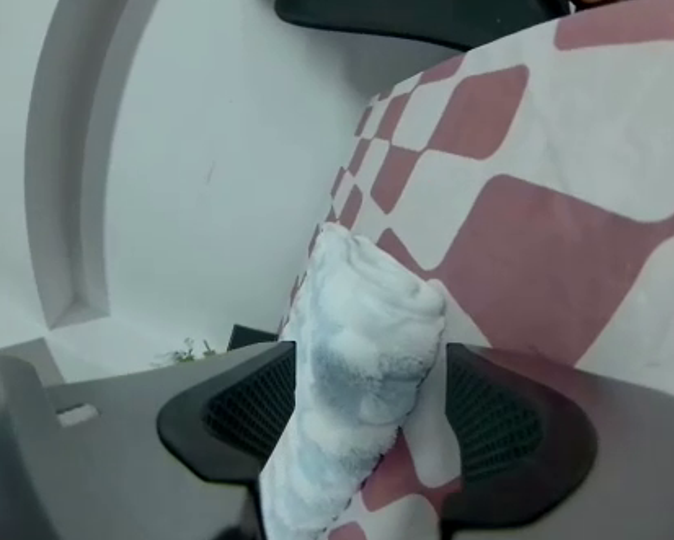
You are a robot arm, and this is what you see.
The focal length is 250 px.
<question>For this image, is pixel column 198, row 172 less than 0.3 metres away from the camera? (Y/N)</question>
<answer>N</answer>
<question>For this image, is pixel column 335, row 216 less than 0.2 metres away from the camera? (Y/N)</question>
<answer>N</answer>
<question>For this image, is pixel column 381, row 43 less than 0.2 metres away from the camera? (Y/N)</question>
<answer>N</answer>
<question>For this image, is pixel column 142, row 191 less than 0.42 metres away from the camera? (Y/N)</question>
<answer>N</answer>
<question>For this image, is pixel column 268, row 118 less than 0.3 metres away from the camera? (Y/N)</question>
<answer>N</answer>
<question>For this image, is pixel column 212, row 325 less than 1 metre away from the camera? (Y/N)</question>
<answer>Y</answer>
